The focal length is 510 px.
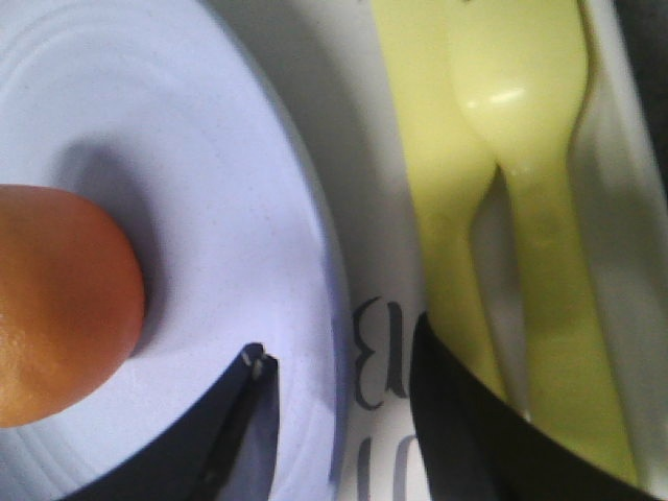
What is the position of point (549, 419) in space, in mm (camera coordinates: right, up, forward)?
(47, -39, 111)

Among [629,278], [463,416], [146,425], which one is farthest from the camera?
[146,425]

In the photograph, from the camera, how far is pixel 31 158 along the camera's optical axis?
19.5 centimetres

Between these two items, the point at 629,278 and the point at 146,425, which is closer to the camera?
the point at 629,278

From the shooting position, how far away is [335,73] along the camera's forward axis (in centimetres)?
13.1

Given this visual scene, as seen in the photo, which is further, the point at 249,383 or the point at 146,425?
the point at 146,425

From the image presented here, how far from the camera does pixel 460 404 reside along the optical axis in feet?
0.275

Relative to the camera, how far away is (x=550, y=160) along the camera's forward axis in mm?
104

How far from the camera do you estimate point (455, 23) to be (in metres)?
0.108

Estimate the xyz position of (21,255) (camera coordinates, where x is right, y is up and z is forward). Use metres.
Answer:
(-0.077, -0.004, 0.129)

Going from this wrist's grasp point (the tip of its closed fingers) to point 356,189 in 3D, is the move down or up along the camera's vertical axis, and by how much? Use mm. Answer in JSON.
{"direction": "up", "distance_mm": 44}

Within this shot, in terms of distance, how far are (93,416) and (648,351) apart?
187 mm

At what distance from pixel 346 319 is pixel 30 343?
0.079m

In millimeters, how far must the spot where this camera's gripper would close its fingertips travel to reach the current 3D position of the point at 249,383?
30

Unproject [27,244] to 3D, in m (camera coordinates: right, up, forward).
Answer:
(-0.076, -0.002, 0.130)

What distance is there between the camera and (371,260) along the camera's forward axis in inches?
5.16

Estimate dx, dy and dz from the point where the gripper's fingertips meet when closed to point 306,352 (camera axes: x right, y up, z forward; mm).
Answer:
(-10, 1, 24)

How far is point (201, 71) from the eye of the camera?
14.6cm

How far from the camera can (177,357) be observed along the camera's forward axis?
0.169 metres

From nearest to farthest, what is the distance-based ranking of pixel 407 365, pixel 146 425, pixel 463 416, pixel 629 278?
pixel 463 416 < pixel 629 278 < pixel 407 365 < pixel 146 425

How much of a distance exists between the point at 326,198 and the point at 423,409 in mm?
59

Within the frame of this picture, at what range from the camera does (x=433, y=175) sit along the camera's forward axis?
11.8 cm

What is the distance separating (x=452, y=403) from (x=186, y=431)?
42 millimetres

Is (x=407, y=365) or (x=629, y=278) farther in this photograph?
(x=407, y=365)

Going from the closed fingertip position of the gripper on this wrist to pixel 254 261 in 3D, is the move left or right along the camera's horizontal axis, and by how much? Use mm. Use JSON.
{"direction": "left", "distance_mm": 25}

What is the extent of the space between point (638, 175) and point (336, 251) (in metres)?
0.069

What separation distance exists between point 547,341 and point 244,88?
3.86 inches
